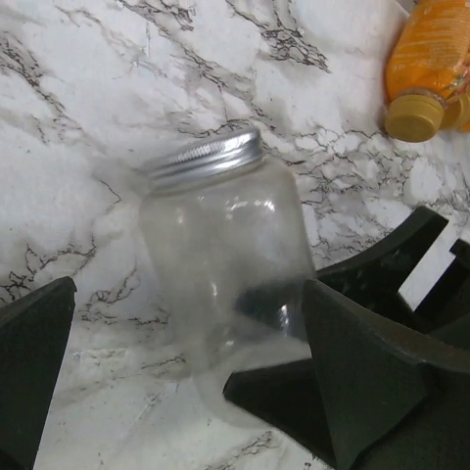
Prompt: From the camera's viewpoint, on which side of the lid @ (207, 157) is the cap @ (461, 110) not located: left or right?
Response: left

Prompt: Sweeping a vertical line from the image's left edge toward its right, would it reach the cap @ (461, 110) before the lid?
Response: no

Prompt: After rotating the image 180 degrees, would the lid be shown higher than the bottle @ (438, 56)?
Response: yes

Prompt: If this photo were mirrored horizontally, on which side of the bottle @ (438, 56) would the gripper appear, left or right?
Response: right

